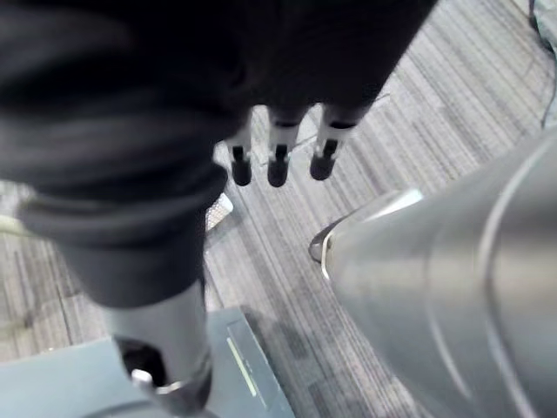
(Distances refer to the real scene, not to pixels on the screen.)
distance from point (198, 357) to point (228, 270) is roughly 0.51 m
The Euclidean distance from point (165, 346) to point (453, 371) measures 0.11 m.
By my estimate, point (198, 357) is 0.08 m from the camera.
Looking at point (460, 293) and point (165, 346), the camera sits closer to point (165, 346).
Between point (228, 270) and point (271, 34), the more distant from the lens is point (228, 270).
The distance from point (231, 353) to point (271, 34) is 0.45 m.
